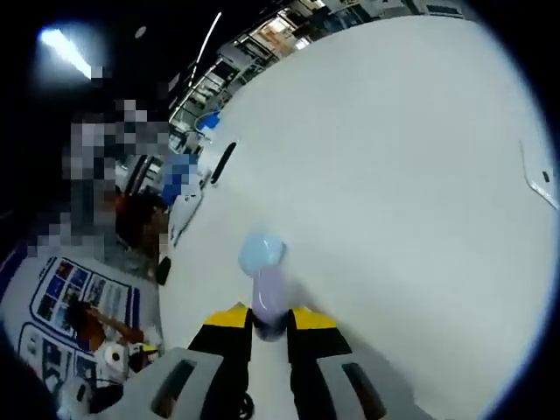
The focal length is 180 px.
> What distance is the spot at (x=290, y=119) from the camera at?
The camera sees the spot at (x=290, y=119) at a depth of 0.290 metres.
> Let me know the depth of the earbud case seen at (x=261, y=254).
Along the camera's viewing axis, the earbud case seen at (x=261, y=254) is 0.171 metres out.
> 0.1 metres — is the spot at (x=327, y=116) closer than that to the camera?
nope
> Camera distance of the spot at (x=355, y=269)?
The spot at (x=355, y=269) has a depth from the camera of 0.122 metres.
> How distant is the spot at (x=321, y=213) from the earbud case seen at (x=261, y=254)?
distance from the earbud case seen at (x=261, y=254) to the spot at (x=321, y=213) is roughly 0.068 metres
